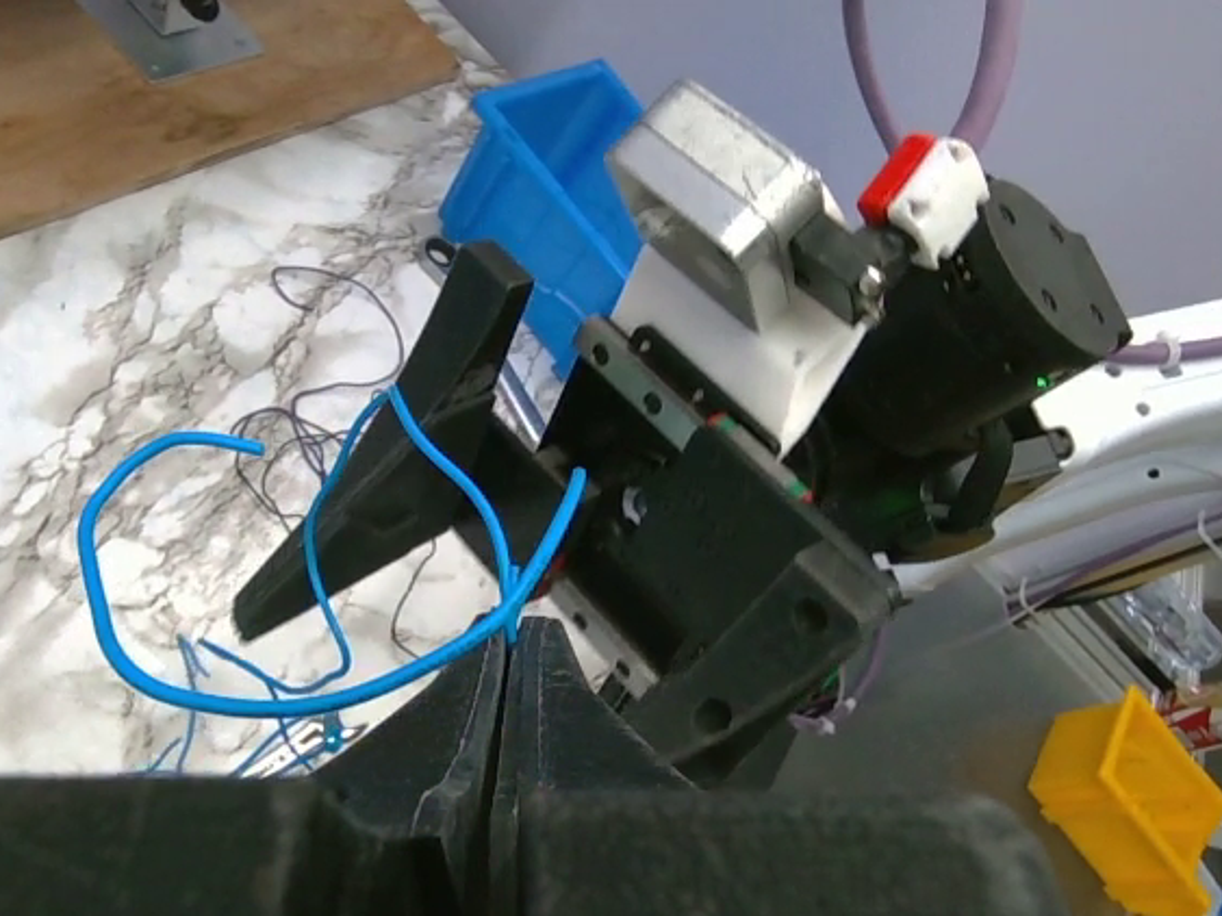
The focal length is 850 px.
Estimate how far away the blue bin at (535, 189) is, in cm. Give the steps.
Actual size ~ 18.6 cm
Edges: (538, 337), (542, 76)
Size in pixels = sqrt((542 - 538)**2 + (337 - 76)**2) = 261 px
Distance from the camera = focal length * actual size / size in pixels = 850 * 18.6 / 261 = 60.6 cm
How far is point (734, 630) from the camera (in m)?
0.189
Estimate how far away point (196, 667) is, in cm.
45.3
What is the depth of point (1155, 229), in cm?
62.1
